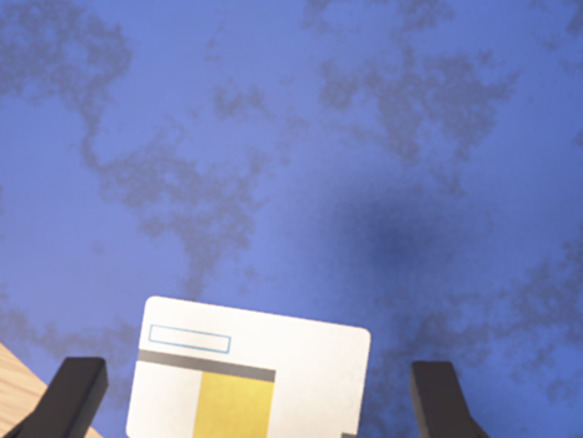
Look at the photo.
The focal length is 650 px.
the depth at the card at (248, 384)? Roughly 248 millimetres from the viewpoint.
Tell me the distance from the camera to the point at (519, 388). That's 244 millimetres.
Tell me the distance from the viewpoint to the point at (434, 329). It's roughly 245 millimetres from the lens.
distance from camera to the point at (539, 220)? The point at (539, 220) sits about 243 millimetres away.
